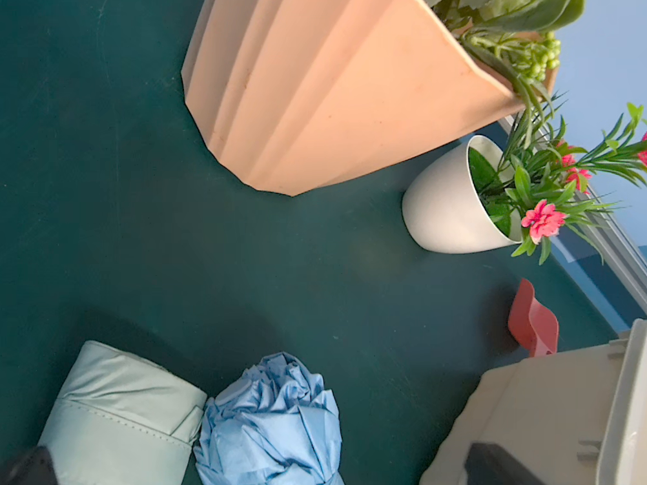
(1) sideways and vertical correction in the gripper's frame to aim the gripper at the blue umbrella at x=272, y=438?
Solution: 0.6 cm to the right, then 10.4 cm down
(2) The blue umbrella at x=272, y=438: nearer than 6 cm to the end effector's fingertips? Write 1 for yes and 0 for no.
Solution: 0
